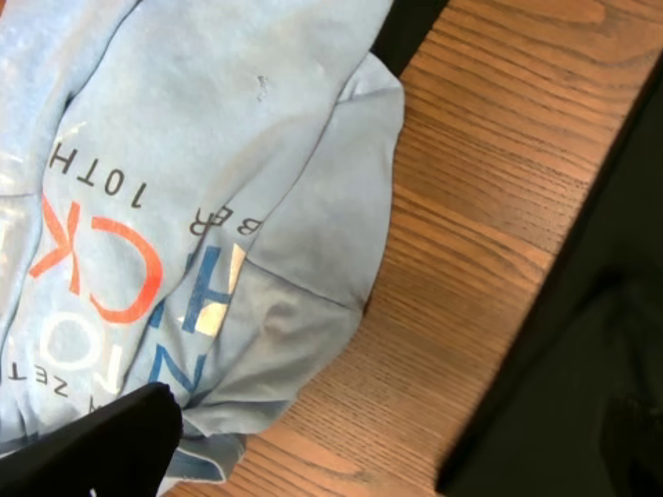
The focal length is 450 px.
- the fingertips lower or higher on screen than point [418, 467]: higher
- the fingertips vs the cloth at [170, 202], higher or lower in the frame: lower
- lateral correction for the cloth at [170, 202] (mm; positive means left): 111
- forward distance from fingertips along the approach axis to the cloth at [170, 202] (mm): 142
